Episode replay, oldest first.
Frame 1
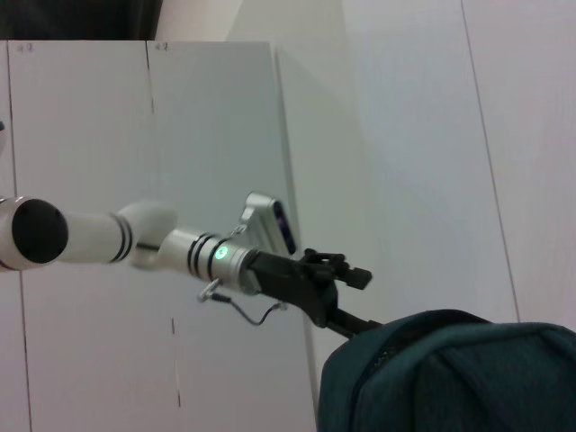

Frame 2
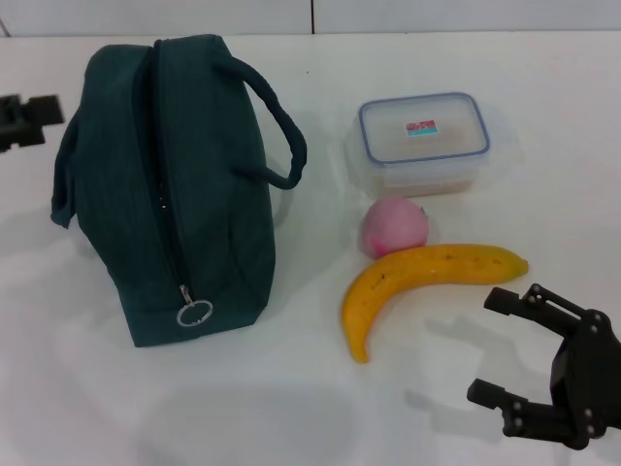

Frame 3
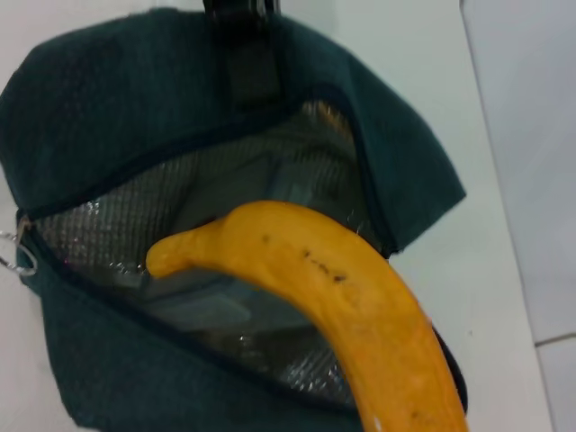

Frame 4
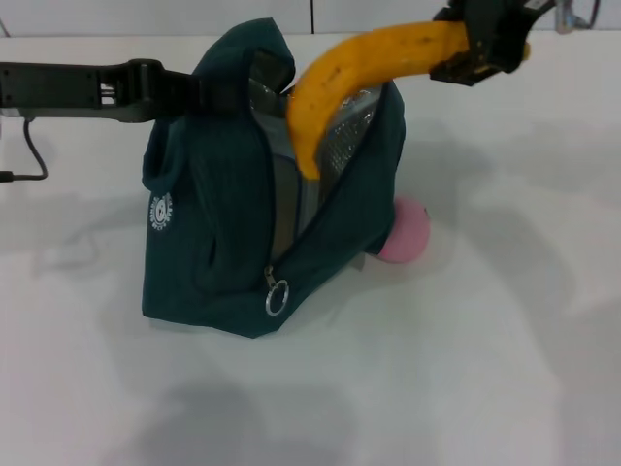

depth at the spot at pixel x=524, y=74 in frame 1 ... 2.3 ft.
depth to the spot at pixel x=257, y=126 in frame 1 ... 5.0 ft.
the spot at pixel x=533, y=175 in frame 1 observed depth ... 2.3 ft.
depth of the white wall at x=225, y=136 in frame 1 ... 5.0 ft.
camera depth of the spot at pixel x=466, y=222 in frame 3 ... 1.7 ft.
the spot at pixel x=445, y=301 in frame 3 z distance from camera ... 1.6 ft.
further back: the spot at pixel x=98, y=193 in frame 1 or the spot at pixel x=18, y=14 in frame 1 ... The spot at pixel x=18, y=14 in frame 1.
